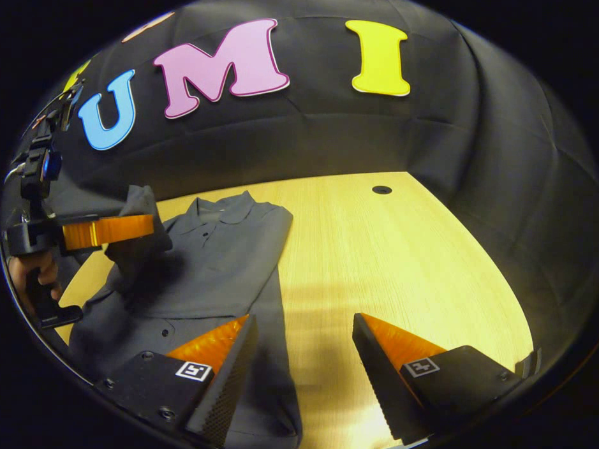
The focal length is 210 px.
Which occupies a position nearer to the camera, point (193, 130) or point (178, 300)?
point (178, 300)

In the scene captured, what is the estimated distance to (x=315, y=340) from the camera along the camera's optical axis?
0.211 m

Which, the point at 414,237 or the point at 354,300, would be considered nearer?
the point at 354,300

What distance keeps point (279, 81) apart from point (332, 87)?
136 mm

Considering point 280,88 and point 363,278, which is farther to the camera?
point 280,88

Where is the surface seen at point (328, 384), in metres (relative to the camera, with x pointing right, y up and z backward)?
(0.033, -0.199, -0.157)

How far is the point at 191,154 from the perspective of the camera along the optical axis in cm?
55.3

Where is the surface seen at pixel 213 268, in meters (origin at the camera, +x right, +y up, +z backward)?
(-0.160, -0.091, -0.349)

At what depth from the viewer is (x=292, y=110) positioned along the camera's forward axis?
18.41 inches

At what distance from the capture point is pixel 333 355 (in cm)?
19.1

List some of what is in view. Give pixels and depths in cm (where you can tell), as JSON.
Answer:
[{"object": "sleeve", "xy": [138, 242]}, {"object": "table", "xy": [399, 252], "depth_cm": 32.1}]

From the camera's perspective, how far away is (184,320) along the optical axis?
251 mm

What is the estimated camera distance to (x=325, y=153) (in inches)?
22.86

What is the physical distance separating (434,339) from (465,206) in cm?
56.6

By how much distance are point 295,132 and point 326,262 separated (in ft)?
1.365

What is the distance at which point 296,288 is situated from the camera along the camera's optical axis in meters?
0.289

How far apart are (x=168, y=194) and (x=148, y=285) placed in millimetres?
493

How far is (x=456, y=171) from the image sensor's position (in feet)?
1.748
